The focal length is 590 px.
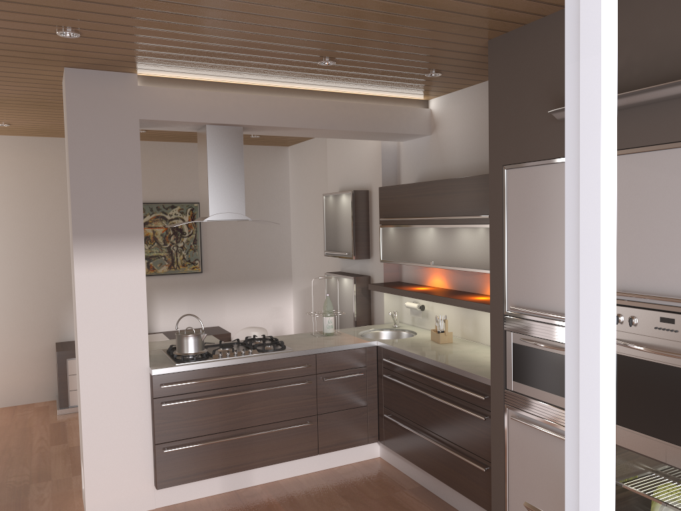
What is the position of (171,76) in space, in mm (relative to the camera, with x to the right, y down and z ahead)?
(-1045, -1107, 3655)

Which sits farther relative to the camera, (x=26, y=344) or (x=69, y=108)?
(x=26, y=344)

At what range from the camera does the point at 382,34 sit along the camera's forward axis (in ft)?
9.55

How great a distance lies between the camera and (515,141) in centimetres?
291

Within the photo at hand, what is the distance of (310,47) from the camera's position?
311 centimetres

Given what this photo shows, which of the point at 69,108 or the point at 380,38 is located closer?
the point at 380,38

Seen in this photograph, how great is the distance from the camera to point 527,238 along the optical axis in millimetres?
2881

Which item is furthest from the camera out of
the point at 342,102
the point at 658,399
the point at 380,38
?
the point at 342,102

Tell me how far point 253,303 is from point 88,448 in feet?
11.7

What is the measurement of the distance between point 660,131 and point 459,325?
7.71ft

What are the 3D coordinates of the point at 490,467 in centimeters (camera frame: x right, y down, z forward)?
(83, 117, 325)

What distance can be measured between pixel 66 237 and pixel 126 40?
373cm

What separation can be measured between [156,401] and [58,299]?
3.07 m

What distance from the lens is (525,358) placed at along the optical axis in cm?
292

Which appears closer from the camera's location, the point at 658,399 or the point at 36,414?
the point at 658,399

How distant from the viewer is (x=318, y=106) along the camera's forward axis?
4.11 m

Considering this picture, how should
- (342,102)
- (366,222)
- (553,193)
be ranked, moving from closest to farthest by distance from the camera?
(553,193) → (342,102) → (366,222)

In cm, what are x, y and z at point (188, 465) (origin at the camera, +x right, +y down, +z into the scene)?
(-96, 132, 372)

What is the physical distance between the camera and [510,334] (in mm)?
3006

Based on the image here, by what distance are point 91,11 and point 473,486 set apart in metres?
3.12

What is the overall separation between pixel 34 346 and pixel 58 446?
61.9 inches

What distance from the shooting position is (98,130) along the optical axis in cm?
348

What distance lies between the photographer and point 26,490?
13.2ft
